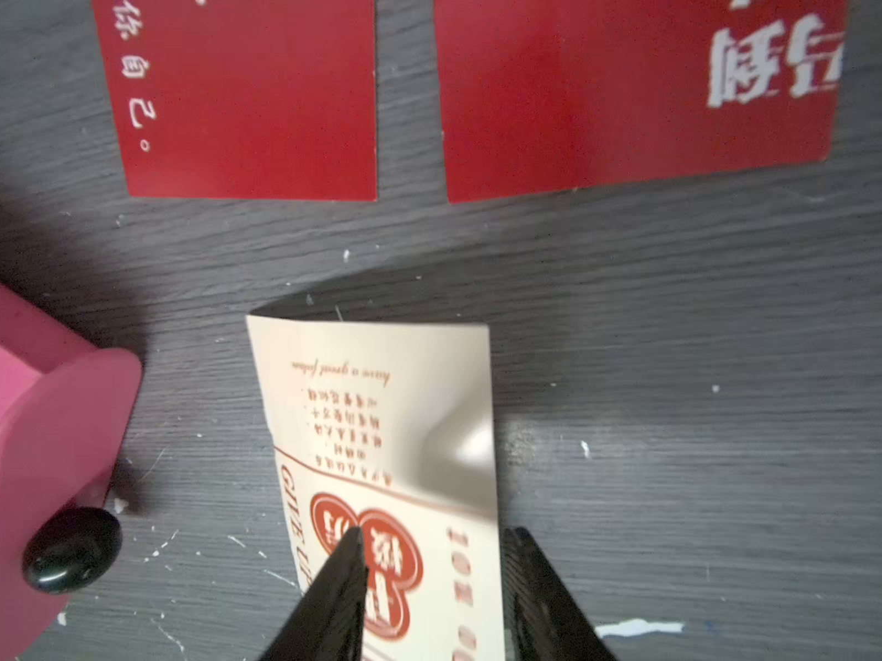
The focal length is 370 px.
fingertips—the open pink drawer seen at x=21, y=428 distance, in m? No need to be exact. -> 0.14 meters
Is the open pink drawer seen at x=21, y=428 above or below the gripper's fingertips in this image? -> above
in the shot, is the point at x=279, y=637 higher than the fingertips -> no
